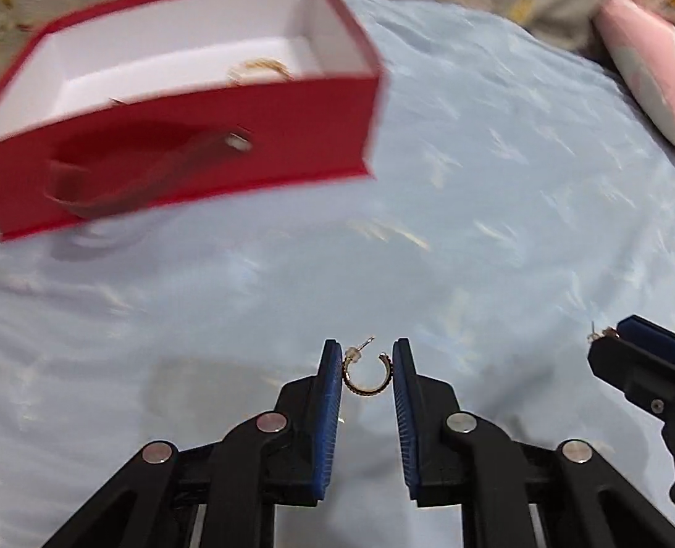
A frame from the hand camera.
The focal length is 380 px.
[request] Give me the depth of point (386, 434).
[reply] Around 7.0 inches.
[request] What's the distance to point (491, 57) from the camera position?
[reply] Around 16.8 inches.
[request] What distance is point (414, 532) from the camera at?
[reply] Around 5.9 inches.
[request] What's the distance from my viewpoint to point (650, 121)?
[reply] Around 17.7 inches.
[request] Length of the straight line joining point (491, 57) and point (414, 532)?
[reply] Around 20.9 inches.
